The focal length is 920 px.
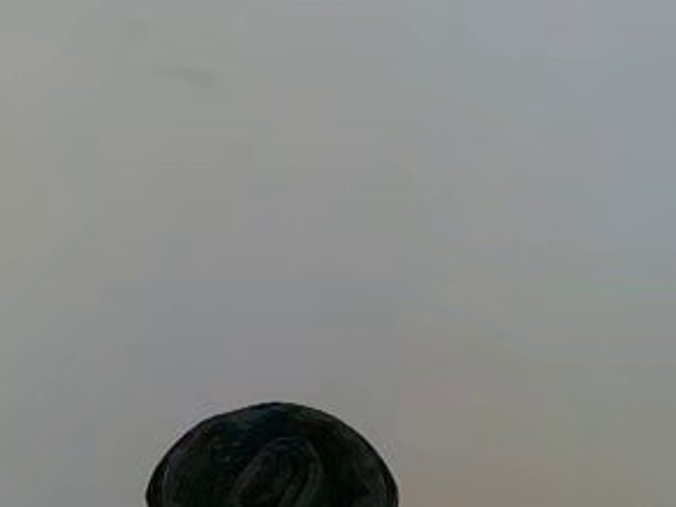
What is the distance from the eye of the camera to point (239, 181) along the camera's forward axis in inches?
18.67

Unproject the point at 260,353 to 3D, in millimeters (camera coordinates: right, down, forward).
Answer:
(-41, 53, 480)

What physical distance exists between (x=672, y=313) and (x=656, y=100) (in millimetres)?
88

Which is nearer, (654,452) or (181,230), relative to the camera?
(654,452)

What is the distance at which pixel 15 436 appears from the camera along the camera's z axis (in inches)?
22.12

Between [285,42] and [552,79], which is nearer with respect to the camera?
[552,79]

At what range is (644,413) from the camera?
0.41 metres

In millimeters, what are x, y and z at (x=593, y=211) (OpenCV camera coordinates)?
(108, -17, 405)

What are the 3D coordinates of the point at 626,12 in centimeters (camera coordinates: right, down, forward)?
(11.5, -9.6, 39.2)

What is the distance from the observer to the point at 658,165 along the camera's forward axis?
0.39 metres

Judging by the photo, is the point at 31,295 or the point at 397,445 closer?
the point at 397,445

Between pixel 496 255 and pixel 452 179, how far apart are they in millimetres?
40

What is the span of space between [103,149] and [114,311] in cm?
9.2

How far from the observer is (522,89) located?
412 mm

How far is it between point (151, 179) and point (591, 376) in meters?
0.25

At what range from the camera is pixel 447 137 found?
42.8 centimetres

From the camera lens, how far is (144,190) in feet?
1.64

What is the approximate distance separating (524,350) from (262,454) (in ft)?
0.97

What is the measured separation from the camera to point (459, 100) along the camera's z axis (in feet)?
1.39

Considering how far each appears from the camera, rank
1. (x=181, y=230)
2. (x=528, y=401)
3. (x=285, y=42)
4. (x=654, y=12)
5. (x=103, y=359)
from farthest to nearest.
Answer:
1. (x=103, y=359)
2. (x=181, y=230)
3. (x=285, y=42)
4. (x=528, y=401)
5. (x=654, y=12)

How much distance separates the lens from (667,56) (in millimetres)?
387

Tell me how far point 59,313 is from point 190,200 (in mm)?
118

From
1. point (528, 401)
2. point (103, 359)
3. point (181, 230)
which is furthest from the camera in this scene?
point (103, 359)
